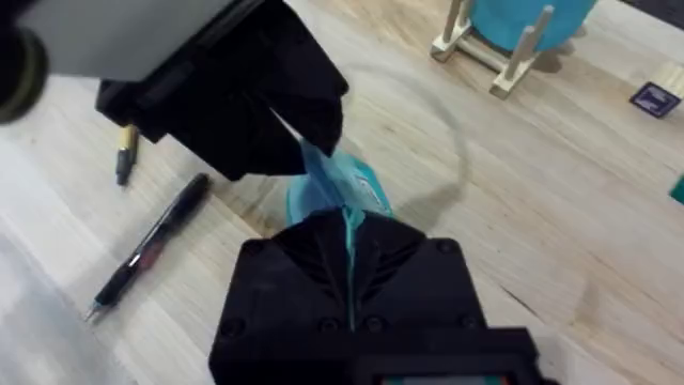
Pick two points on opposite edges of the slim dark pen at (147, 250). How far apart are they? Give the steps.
Real span ~ 13.8 cm
Edge pixels: (95, 315), (207, 178)
Apparent span = sqrt((207 - 95)**2 + (315 - 178)**2) = 177 px
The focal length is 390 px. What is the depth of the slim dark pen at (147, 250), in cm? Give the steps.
Distance from the camera = focal length * real span / apparent span = 390 * 13.8 / 177 = 30.4 cm
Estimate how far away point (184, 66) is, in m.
0.162
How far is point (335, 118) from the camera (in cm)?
22.0
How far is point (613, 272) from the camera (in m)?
0.294
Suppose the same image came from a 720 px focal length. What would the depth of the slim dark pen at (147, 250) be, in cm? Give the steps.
Distance from the camera = focal length * real span / apparent span = 720 * 13.8 / 177 = 56.1 cm
